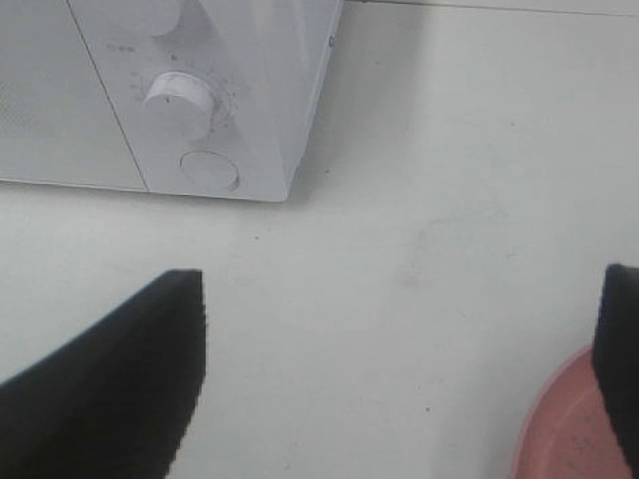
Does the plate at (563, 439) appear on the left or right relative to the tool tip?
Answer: right
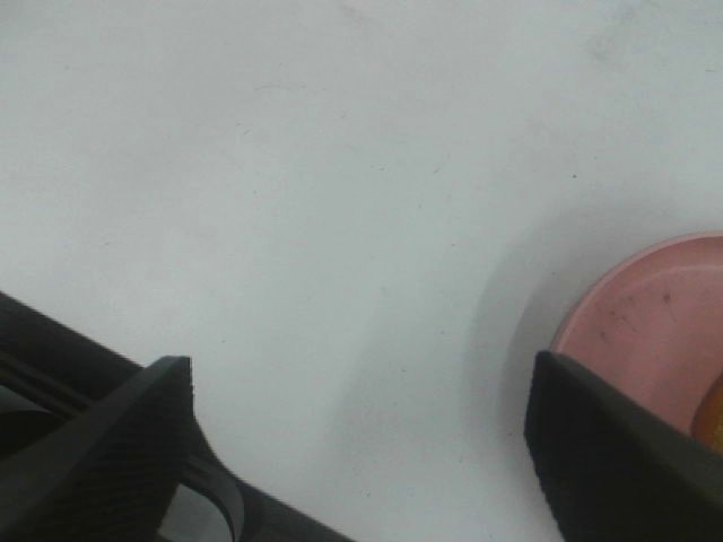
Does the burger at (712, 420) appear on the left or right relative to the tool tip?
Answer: right
